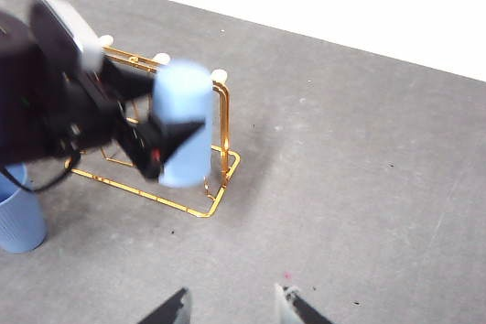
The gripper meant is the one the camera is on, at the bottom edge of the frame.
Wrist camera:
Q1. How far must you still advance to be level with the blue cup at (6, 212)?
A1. 303 millimeters

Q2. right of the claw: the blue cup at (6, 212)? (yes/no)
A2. no

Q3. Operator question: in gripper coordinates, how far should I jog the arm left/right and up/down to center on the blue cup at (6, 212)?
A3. left by 244 millimeters, then down by 79 millimeters

